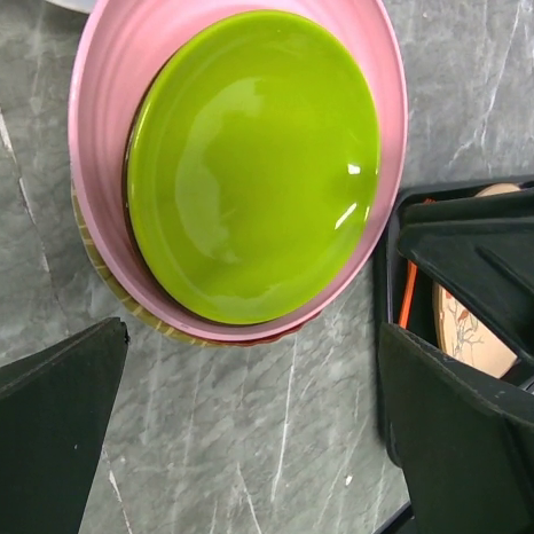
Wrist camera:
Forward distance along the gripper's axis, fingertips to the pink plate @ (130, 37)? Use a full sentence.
Measured along the approach axis, the fingertips are short of the pink plate @ (130, 37) by 10.2 cm.
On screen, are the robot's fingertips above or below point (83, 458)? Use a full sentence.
In the image, the robot's fingertips are above point (83, 458).
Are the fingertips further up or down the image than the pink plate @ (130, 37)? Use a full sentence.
The fingertips are further down in the image.
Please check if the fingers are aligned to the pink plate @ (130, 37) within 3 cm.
No.
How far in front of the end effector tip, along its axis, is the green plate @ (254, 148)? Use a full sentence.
The along-axis distance from the fingertips to the green plate @ (254, 148) works out to 11.0 cm.
